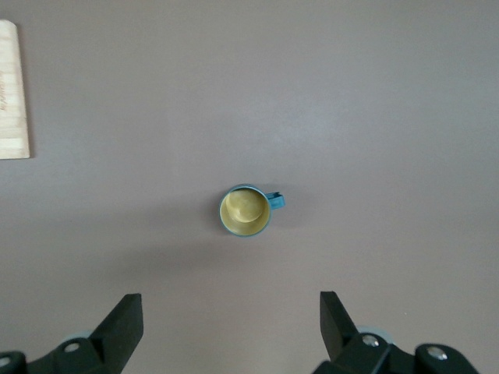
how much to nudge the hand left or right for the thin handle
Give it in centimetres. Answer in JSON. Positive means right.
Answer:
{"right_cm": 5.9}
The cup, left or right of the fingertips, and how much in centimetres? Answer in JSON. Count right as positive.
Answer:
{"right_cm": 0.3}
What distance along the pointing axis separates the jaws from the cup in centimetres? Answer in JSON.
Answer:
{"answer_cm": 39.2}
